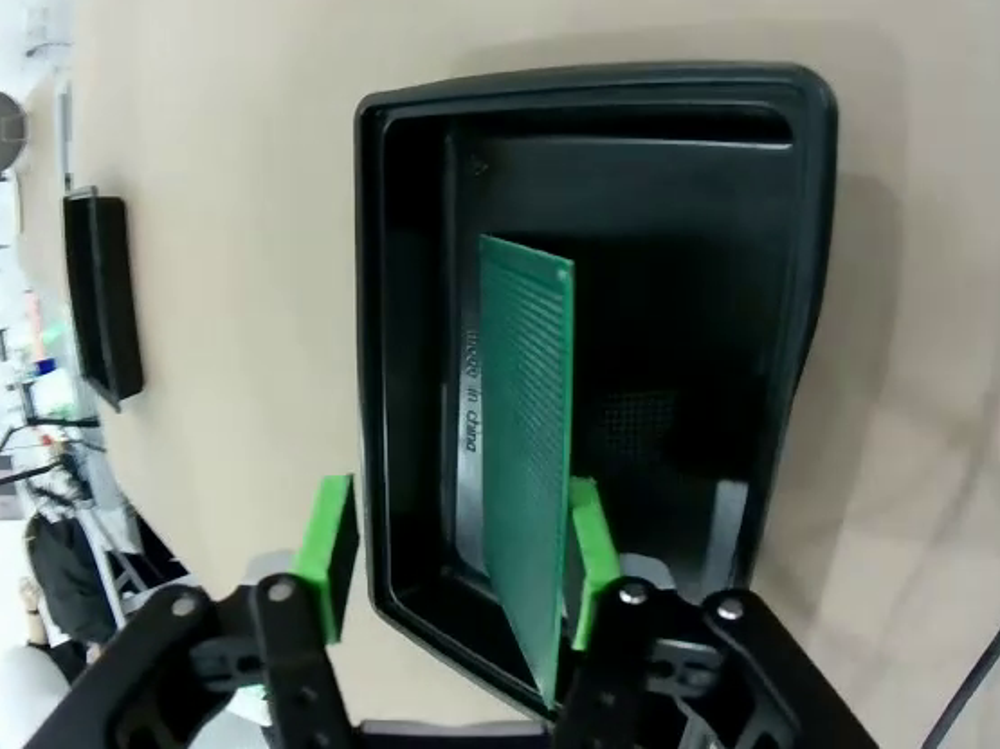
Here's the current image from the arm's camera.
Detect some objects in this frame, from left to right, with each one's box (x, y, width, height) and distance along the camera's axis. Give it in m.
- black plastic tray: [63, 187, 81, 224]; 0.451 m
- black plastic tray: [357, 65, 479, 652]; 0.149 m

